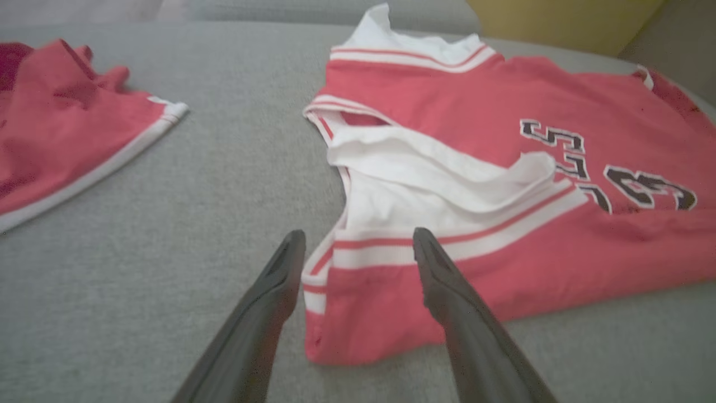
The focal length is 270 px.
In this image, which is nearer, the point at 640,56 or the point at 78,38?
the point at 78,38

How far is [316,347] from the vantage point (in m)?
0.111

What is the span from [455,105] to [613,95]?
187mm

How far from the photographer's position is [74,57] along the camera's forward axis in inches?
5.96

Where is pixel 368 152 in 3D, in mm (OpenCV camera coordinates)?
(6, -37, 164)

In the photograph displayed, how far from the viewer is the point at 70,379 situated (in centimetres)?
9.8

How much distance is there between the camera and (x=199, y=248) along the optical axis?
0.131 metres

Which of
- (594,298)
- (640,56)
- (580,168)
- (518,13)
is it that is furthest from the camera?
(640,56)

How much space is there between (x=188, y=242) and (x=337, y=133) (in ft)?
0.330

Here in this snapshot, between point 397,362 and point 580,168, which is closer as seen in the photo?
point 397,362

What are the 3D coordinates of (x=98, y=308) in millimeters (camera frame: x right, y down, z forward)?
(-111, 41, 112)

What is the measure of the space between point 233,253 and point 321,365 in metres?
0.066

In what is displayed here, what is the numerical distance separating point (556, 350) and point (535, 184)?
0.280 ft

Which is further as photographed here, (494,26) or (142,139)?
(494,26)

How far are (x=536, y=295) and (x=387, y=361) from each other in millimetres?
81

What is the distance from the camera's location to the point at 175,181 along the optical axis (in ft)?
0.488

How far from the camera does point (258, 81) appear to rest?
0.209 m

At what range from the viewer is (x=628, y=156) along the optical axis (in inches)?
8.65

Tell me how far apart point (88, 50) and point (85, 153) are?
110 mm

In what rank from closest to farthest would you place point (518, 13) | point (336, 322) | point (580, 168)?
1. point (336, 322)
2. point (580, 168)
3. point (518, 13)

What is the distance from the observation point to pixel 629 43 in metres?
0.576

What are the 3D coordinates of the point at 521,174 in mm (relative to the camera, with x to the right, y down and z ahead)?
(87, -21, 145)

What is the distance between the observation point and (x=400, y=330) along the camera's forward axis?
0.388 ft
